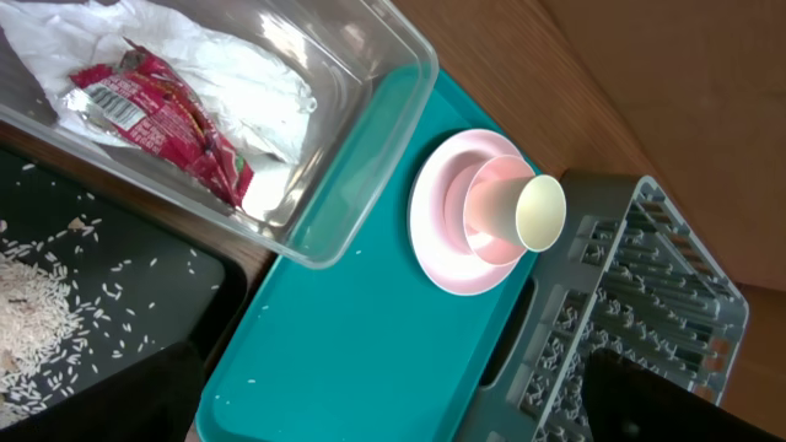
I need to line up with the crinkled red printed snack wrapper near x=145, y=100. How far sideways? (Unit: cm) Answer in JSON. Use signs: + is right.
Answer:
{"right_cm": -15.5}
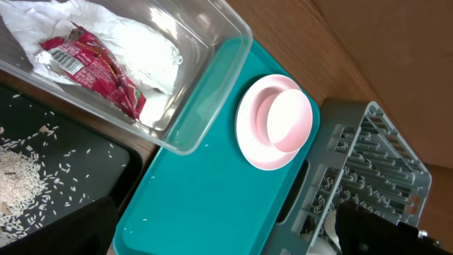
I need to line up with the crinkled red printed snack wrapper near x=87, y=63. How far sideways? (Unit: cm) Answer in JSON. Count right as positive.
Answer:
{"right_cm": -15.4}
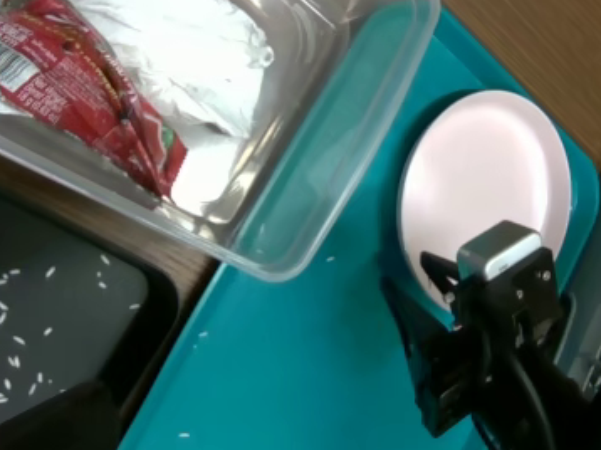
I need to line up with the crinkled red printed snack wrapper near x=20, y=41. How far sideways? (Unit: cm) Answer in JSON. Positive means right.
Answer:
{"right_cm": -15.9}
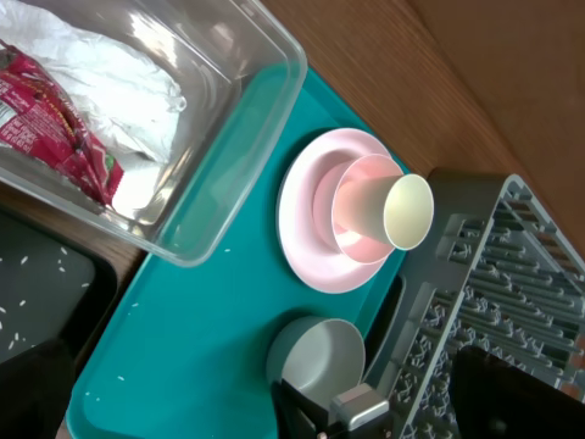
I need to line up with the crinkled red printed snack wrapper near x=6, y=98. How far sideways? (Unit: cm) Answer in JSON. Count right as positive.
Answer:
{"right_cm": -15.8}
